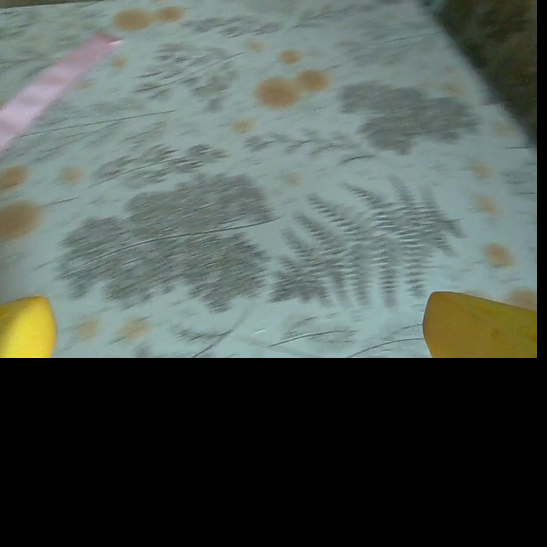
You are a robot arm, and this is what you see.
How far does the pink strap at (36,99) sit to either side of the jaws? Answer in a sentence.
In the left-right direction, the pink strap at (36,99) is displaced from the claw by 17.8 centimetres to the left.
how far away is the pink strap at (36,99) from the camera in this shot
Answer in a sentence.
The camera is separated from the pink strap at (36,99) by 33.0 centimetres.
